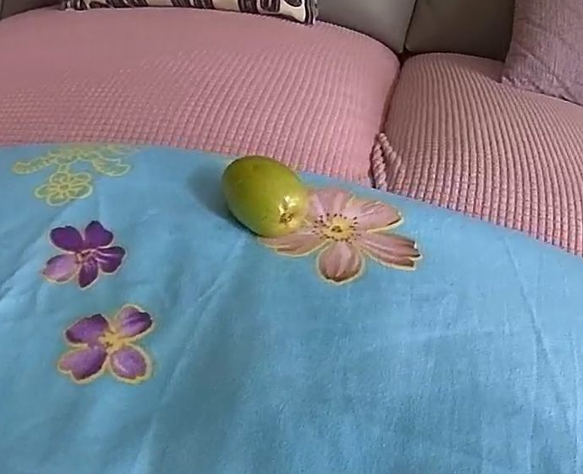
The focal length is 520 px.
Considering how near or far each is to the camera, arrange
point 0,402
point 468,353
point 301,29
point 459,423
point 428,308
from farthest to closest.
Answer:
point 301,29 > point 428,308 > point 468,353 > point 459,423 > point 0,402

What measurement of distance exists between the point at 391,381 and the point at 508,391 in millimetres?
57

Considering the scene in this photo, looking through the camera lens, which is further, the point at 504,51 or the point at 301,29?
the point at 504,51

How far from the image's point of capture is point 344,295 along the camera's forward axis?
24.5cm

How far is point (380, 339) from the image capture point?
225mm

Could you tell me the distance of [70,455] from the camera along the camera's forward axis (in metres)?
0.159

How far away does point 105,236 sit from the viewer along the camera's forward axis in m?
0.256

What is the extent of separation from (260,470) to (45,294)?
130 millimetres

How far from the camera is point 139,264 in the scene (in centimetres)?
24.1

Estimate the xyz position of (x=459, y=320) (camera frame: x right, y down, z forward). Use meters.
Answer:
(0.083, 0.038, 0.243)

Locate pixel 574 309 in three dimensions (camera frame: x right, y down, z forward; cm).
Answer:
(16.2, 3.2, 26.4)

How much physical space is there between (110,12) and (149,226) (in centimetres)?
54.2

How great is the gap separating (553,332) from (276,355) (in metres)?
0.150

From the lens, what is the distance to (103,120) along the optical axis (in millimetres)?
405

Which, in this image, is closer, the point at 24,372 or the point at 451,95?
the point at 24,372

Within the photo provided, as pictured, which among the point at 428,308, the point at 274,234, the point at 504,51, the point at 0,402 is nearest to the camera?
the point at 0,402

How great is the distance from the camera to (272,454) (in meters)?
0.172

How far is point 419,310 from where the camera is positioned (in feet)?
0.803

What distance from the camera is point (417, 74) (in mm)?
704

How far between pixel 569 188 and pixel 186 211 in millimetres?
321

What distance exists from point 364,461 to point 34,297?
0.535 feet

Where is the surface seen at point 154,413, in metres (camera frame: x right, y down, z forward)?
(-0.051, 0.064, 0.179)
